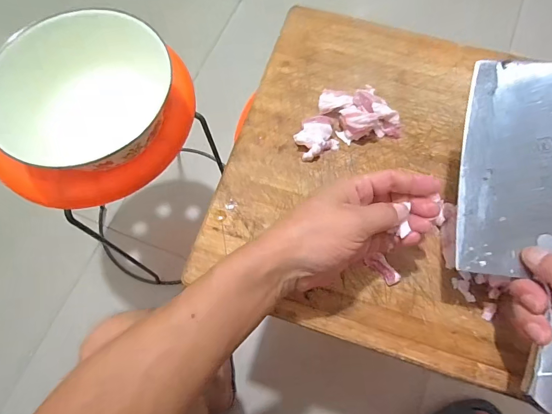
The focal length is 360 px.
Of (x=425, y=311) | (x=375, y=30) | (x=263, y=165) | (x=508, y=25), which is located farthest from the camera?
(x=508, y=25)

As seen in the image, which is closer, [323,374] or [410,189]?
[410,189]

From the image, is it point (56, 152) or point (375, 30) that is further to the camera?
point (375, 30)

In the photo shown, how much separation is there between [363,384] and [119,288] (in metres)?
0.580

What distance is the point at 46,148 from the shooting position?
0.362 meters

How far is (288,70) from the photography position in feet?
1.475

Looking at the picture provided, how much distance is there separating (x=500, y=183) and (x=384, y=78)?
206mm

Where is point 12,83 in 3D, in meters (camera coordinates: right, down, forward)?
(-0.284, -0.133, 0.384)

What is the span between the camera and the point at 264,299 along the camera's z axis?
27.2 centimetres

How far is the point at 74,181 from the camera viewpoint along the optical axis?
1.398 ft

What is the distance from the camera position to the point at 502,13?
48.19 inches

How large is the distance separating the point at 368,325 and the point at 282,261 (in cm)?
14.0

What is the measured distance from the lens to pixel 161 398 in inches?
9.69

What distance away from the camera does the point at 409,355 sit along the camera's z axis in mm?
334

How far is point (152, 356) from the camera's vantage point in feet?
0.816

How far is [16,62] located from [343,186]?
37.8 cm

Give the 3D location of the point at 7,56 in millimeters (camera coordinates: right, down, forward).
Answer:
(-288, -160, 382)

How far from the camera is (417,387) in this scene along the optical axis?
2.433ft

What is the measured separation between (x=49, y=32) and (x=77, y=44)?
1.21 inches

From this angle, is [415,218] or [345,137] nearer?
[415,218]

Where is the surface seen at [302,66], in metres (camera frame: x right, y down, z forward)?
(0.033, -0.174, 0.452)

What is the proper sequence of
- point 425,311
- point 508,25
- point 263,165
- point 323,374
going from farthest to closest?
point 508,25 > point 323,374 > point 263,165 > point 425,311

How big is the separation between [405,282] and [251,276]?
0.180 m
